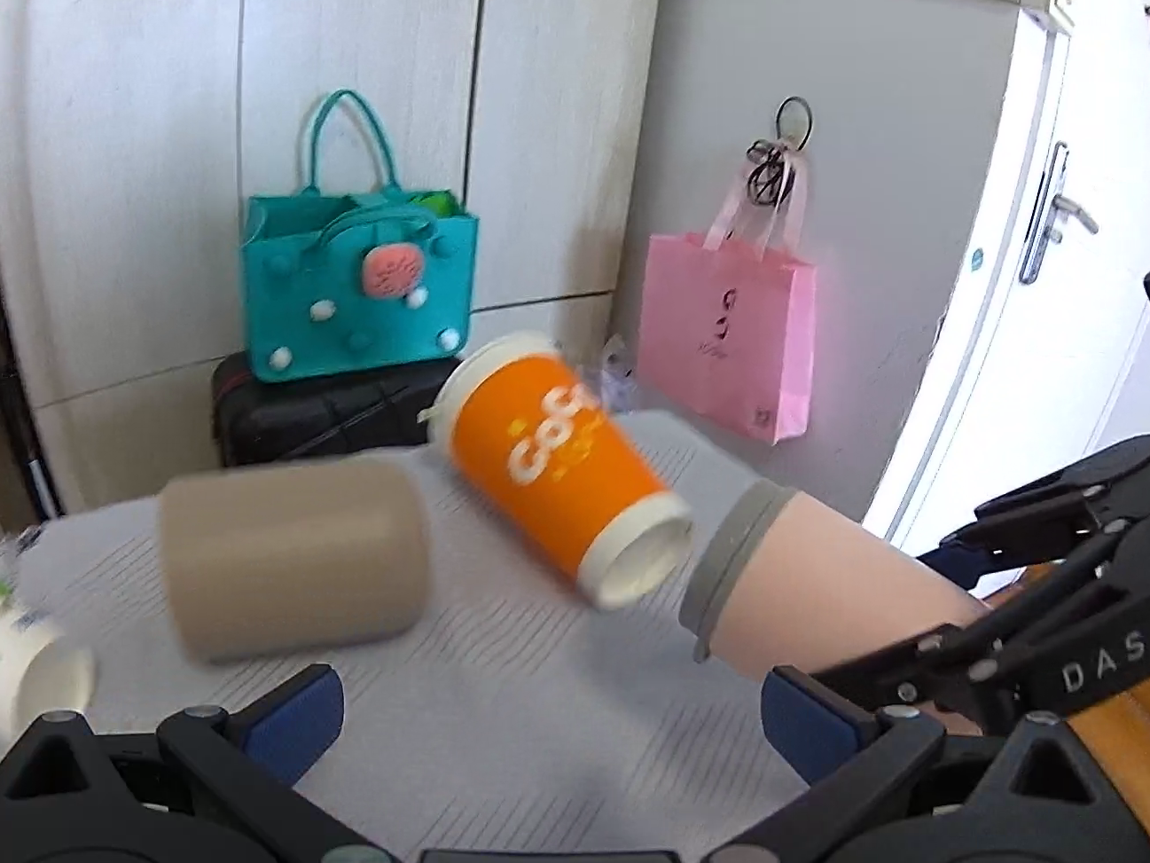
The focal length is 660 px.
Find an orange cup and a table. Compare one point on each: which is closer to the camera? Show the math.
Orange cup: at (563, 474), depth ≈ 30.0 cm
Table: at (537, 750), depth ≈ 24.5 cm
Comparison: 24.5 < 30.0
Closer: table
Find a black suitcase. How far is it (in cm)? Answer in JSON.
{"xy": [325, 411], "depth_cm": 78.1}
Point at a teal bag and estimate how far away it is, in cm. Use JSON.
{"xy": [359, 306], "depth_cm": 74.5}
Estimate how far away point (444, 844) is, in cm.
20.9
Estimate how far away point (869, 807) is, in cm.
6.7
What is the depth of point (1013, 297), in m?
0.71
